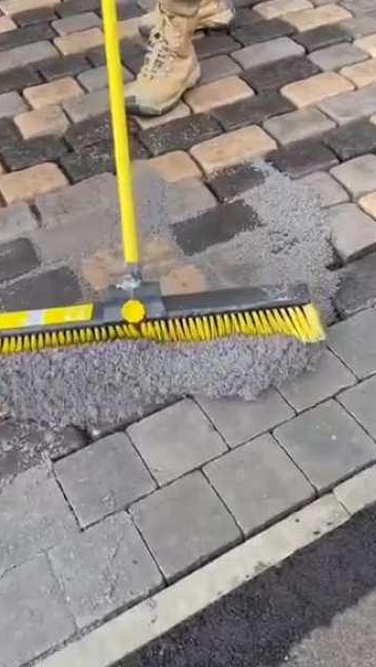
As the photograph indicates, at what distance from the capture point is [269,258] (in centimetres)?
230

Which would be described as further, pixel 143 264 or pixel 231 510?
pixel 143 264

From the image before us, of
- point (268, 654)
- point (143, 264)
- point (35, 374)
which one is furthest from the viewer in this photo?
point (143, 264)

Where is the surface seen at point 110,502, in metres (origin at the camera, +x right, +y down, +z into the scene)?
(-0.16, 0.36, 1.83)

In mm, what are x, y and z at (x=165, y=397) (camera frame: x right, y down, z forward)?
(-53, 149, 2008)

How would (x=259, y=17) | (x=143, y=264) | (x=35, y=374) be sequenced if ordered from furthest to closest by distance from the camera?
(x=259, y=17) → (x=143, y=264) → (x=35, y=374)

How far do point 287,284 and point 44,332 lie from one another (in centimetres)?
60

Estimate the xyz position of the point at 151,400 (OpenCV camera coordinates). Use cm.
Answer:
(-9, 16, 200)

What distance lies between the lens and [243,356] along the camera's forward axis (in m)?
1.98

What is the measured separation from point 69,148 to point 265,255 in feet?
2.57

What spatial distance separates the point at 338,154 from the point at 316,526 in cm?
126

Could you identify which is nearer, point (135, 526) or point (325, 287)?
point (135, 526)

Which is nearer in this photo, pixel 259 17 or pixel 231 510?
pixel 231 510

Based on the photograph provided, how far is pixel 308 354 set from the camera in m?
2.04

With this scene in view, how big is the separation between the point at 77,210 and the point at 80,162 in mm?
233

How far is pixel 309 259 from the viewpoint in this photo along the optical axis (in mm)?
2279

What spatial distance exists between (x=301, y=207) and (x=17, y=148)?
3.02 feet

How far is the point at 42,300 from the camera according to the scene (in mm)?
2238

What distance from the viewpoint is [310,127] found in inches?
106

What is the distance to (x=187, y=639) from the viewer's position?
1640mm

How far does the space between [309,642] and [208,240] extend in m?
1.13

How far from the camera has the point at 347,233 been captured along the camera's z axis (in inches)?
92.5

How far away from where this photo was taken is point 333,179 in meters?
2.51
